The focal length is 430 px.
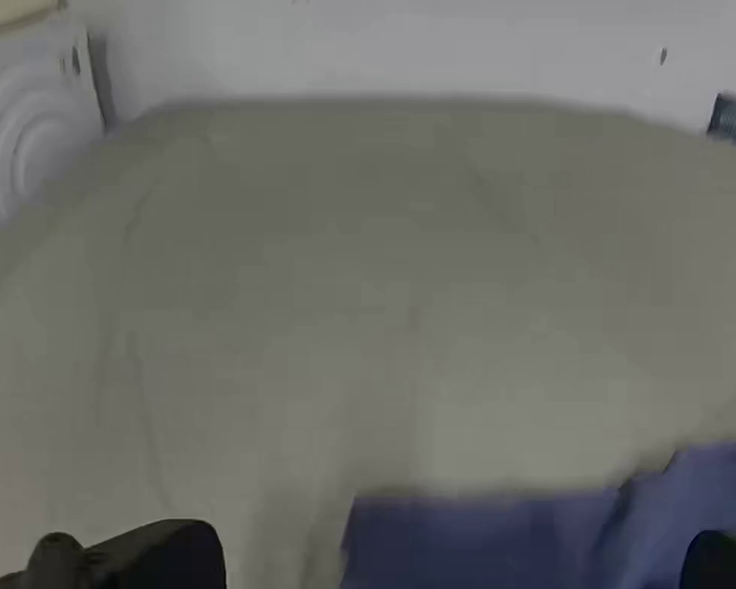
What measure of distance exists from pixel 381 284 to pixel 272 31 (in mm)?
961

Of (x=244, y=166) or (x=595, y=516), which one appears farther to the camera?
(x=244, y=166)

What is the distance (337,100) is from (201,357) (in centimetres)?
86.0

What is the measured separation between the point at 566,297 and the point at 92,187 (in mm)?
712

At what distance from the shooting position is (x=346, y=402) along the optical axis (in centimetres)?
26.7

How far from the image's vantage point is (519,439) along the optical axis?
236 millimetres

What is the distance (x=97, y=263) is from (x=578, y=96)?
1128 mm

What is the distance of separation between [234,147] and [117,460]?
1.810ft

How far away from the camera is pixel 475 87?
3.325ft

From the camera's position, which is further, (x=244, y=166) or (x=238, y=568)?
(x=244, y=166)

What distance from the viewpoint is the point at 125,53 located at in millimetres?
1026

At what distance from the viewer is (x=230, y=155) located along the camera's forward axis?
25.02 inches

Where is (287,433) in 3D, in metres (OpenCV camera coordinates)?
(-0.052, 0.084, 0.252)

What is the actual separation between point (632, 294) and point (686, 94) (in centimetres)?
104.6

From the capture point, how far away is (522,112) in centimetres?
85.7

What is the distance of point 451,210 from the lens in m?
0.452

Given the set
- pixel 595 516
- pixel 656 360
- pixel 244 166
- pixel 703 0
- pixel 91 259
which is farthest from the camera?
pixel 703 0

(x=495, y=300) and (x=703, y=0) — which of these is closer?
(x=495, y=300)

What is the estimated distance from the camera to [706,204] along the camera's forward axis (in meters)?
0.489

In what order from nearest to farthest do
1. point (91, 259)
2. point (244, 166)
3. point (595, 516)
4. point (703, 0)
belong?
1. point (595, 516)
2. point (91, 259)
3. point (244, 166)
4. point (703, 0)

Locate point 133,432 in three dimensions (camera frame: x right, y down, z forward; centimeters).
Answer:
(-16.3, 8.7, 25.9)

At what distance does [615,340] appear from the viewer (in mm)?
292

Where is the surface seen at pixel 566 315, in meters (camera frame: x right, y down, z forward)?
(0.157, 0.015, 0.315)
